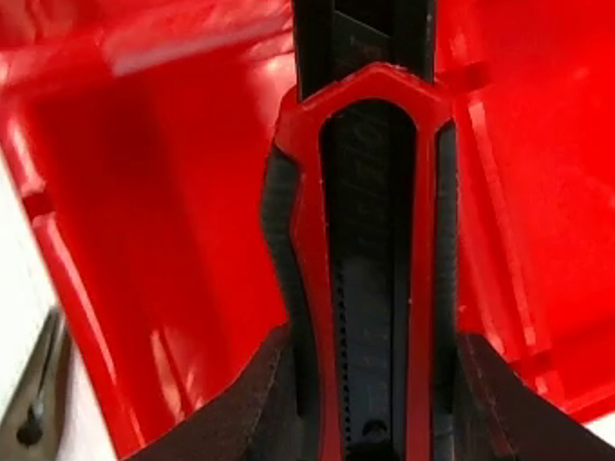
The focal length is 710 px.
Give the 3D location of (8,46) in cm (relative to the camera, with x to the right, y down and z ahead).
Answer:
(-7.2, -4.5, 18.0)

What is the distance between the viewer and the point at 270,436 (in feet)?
0.324

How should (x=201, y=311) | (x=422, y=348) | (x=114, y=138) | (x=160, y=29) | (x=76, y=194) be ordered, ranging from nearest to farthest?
1. (x=422, y=348)
2. (x=160, y=29)
3. (x=76, y=194)
4. (x=114, y=138)
5. (x=201, y=311)

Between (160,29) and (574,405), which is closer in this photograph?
(160,29)

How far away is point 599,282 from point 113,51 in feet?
0.697

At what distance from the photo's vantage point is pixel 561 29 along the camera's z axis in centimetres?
27.0

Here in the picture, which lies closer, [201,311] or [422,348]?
[422,348]

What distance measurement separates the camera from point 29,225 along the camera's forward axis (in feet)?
0.612

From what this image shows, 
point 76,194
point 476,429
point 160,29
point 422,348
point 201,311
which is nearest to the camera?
point 476,429

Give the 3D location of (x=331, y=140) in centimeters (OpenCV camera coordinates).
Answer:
(0.4, -1.4, 11.5)

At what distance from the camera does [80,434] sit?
27.5 cm

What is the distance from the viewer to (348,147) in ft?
0.379

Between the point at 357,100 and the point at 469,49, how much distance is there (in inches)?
3.66

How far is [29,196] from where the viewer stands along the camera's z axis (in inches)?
7.29

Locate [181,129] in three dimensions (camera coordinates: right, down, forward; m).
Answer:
(-0.043, -0.035, 0.256)

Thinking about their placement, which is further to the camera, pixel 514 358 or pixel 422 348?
pixel 514 358

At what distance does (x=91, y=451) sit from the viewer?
0.905 feet

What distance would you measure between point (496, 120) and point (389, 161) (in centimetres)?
9.6

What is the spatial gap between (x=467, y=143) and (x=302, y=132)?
0.095 m

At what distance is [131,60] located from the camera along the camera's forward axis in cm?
17.9

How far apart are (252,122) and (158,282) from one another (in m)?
0.067

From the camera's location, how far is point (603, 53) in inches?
10.75

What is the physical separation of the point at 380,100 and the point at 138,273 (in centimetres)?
16.5
